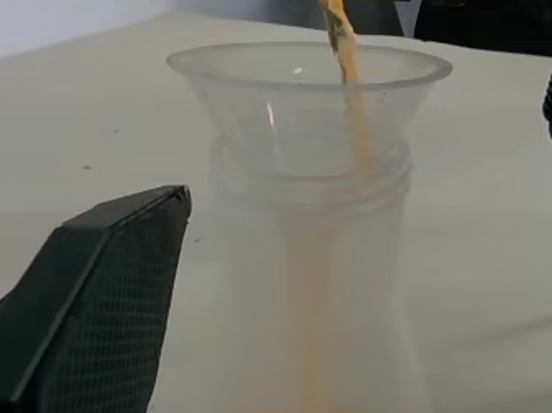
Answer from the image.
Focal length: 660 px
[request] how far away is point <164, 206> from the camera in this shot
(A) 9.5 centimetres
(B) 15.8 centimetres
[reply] (A) 9.5 centimetres
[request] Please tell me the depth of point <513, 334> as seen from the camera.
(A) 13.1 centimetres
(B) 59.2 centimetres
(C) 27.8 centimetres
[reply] (C) 27.8 centimetres
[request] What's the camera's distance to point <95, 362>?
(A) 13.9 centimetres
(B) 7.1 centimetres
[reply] (B) 7.1 centimetres
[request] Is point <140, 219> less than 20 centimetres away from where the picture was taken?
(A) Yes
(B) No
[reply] (A) Yes
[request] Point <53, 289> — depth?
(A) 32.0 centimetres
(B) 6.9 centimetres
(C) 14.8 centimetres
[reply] (B) 6.9 centimetres
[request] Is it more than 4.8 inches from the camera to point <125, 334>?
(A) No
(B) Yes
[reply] (A) No
